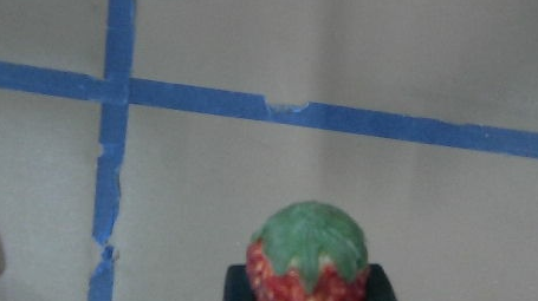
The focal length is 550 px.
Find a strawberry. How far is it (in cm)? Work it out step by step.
Pixel: (306, 266)
Opposite edges: (246, 271), (368, 271)
Size in the image = 368 - 246 = 122 px
True size ≈ 3.2 cm
Distance from the camera = focal length · true size / size in the image = 550 · 3.2 / 122 = 14.4 cm
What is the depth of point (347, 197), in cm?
21.0
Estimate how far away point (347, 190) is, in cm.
20.9
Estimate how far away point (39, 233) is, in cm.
21.4
